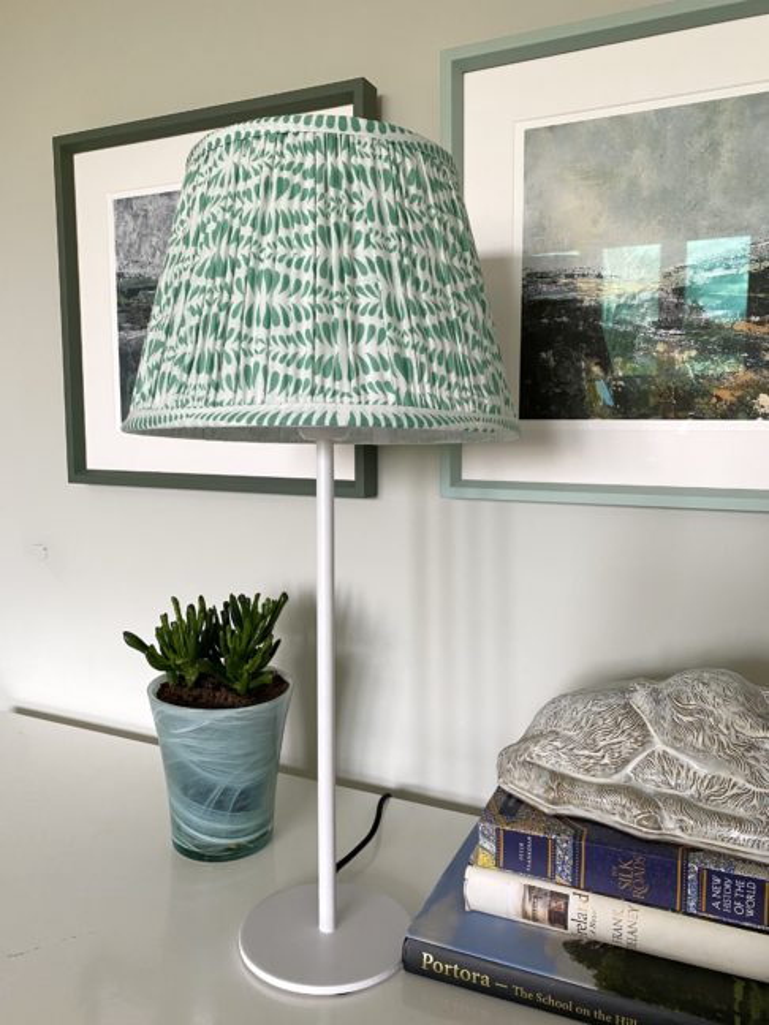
shallower of the plant pot @ (220,774) and the framed artwork @ (124,291): The plant pot.
the white lamp stem @ (298,908) long side: 345 mm.
the framed artwork @ (124,291) physical width: 311 mm.
the plant pot @ (220,774) - width: 104 mm.
